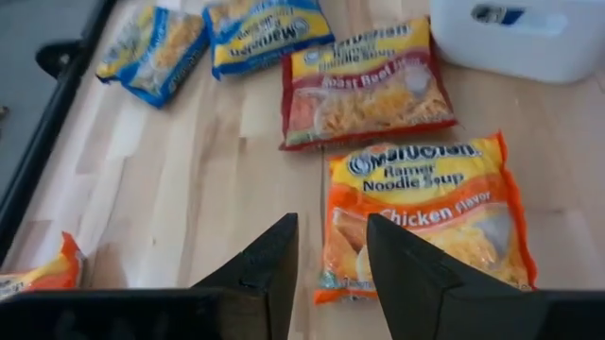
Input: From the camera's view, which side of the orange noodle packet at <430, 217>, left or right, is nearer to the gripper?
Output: Left.
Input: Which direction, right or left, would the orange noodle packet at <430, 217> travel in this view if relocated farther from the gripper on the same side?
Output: Right.
